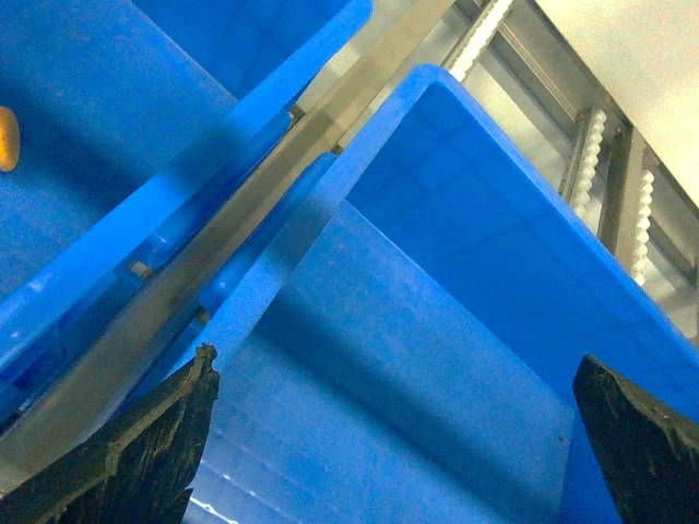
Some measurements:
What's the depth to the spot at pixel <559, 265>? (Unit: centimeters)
~36.5 cm.

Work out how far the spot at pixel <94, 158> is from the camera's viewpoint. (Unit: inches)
~12.6 in.

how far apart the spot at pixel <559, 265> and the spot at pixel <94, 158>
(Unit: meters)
~0.375 m.

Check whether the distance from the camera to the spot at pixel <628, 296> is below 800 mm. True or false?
True.

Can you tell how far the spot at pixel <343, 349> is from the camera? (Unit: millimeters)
~385 mm.

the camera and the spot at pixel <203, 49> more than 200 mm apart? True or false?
True.

